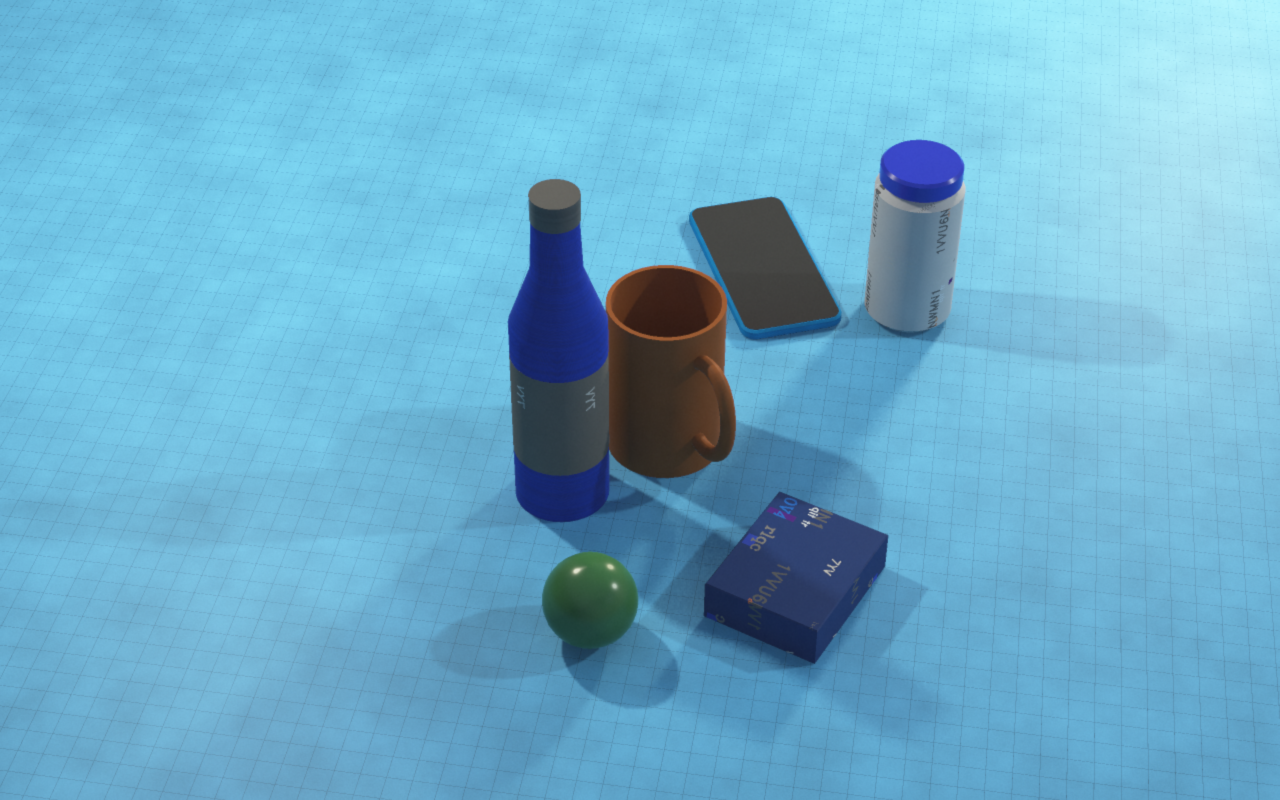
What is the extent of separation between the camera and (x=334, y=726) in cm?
126.7

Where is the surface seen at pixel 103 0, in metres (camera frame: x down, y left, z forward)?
(-0.336, 0.451, 1.867)

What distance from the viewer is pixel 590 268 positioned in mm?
1591

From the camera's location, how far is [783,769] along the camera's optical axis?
1245mm

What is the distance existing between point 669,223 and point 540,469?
1.070ft

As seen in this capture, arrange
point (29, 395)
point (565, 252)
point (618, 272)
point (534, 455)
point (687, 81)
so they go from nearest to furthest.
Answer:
point (565, 252) < point (534, 455) < point (29, 395) < point (618, 272) < point (687, 81)

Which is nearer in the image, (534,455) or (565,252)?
(565,252)

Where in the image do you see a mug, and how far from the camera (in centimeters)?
[668, 375], 136.8 centimeters

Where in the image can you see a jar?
(915,235)

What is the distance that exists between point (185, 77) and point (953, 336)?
2.181 ft

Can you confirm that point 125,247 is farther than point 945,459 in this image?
Yes

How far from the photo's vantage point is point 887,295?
1.52m

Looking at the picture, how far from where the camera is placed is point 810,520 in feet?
4.45

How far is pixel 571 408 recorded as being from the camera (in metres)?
1.33

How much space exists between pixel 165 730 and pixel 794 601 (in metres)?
0.37

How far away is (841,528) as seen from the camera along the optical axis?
4.428 feet

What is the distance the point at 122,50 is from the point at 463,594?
688 millimetres

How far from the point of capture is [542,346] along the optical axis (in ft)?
4.28

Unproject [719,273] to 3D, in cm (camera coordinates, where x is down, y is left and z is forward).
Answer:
(-9.0, -5.6, 157.4)
